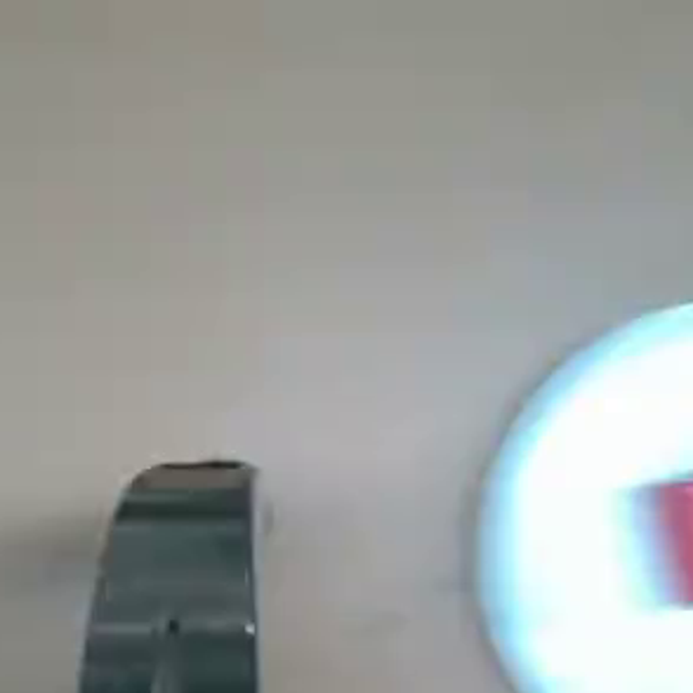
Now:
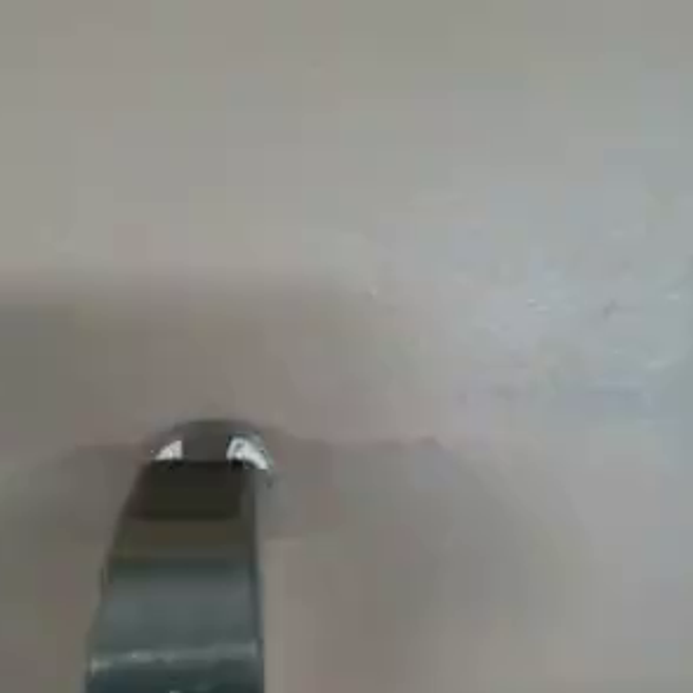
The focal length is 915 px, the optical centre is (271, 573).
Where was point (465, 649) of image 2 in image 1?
out of view
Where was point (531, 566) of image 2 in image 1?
out of view
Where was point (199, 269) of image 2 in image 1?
out of view
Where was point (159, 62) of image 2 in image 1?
out of view
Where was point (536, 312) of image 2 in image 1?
out of view
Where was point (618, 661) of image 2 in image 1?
out of view
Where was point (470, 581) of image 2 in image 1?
out of view
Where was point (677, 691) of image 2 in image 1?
out of view
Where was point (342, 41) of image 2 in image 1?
out of view
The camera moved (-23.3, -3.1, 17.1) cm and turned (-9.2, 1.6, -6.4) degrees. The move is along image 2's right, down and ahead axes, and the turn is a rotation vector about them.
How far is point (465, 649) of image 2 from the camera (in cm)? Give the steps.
In image 1: out of view, so can't triangulate
Depth ~ 18.9 cm
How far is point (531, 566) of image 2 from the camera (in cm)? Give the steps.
In image 1: out of view, so can't triangulate
Depth ~ 18.5 cm
